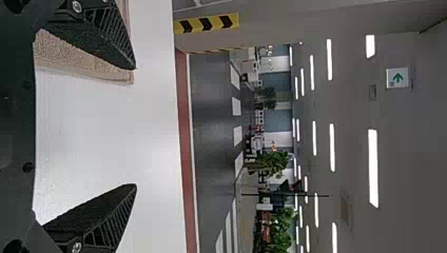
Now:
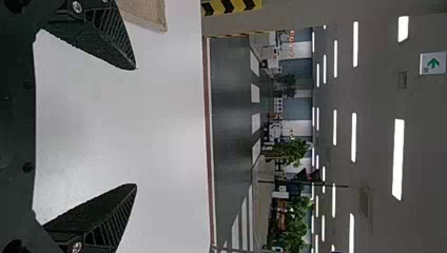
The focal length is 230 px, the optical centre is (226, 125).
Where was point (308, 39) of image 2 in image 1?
[286, 53]
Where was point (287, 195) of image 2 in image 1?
[271, 207]
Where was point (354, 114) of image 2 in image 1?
[332, 125]
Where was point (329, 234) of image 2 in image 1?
[313, 244]
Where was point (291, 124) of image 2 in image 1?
[272, 136]
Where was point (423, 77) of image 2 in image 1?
[390, 90]
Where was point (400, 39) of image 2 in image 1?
[368, 56]
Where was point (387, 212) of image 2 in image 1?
[366, 219]
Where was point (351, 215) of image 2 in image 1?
[333, 224]
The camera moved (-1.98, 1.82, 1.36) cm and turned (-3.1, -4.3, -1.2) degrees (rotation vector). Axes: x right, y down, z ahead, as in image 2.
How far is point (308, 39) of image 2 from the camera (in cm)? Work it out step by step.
In image 1: (286, 53)
Lens distortion: small
Without the rotation = (286, 53) rotated by (3.1, 4.3, 1.2) degrees = (308, 39)
Parallax in x = 308 - 308 = 0 px, too small to triangulate
Depth by eye ~ 1175.3 cm
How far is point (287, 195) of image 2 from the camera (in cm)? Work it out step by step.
In image 1: (271, 207)
Lens distortion: small
Without the rotation = (271, 207) rotated by (3.1, 4.3, 1.2) degrees = (287, 196)
Parallax in y = 196 - 195 = 1 px, too small to triangulate
Depth by eye ~ 1267.0 cm
